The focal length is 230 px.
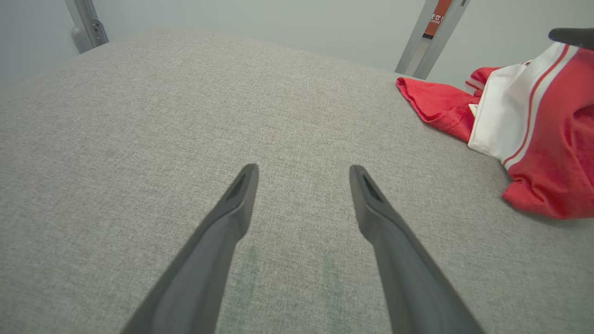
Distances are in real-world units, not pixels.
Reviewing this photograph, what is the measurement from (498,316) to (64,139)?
13.32 inches

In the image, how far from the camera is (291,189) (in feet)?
0.567

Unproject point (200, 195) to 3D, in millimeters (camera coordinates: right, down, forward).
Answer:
(-68, 26, 160)

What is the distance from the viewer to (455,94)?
0.299 metres

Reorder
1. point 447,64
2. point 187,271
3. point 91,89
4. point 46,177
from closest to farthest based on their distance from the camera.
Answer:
point 187,271
point 46,177
point 91,89
point 447,64

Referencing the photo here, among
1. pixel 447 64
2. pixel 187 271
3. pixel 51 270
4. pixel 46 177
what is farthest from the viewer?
pixel 447 64

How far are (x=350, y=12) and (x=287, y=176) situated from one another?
1.945 ft

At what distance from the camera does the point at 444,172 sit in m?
0.207

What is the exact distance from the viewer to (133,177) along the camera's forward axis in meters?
0.162

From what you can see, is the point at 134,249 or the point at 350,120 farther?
the point at 350,120

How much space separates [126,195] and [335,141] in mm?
171

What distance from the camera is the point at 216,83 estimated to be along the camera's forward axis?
25.8 cm

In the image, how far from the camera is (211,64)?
0.289m

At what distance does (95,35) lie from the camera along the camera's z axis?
66.0cm

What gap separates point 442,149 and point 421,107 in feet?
0.223

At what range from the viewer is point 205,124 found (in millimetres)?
207

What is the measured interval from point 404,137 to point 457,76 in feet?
1.940

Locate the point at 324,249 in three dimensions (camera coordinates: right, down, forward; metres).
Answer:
(0.018, 0.059, 0.148)

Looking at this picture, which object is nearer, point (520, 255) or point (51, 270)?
point (51, 270)

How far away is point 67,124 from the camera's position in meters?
0.187

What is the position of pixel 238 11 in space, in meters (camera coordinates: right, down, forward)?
(-0.162, -0.418, 0.626)

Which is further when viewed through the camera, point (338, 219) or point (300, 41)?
point (300, 41)

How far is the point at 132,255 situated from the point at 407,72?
0.761m
